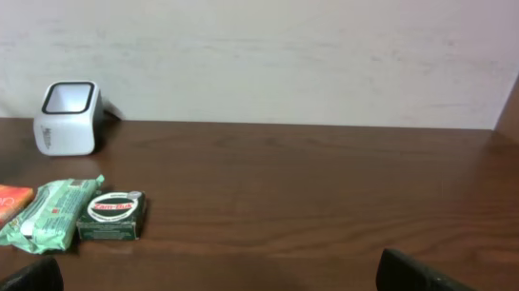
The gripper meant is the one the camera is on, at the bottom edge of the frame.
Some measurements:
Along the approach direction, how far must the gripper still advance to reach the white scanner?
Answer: ~378 mm.
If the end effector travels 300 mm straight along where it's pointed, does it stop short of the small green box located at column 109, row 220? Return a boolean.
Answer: False
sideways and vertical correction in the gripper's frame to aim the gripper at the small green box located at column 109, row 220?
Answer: Left: 111 mm, down: 111 mm.
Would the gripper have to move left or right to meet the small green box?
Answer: Left.
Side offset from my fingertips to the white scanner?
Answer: Left: 223 mm.
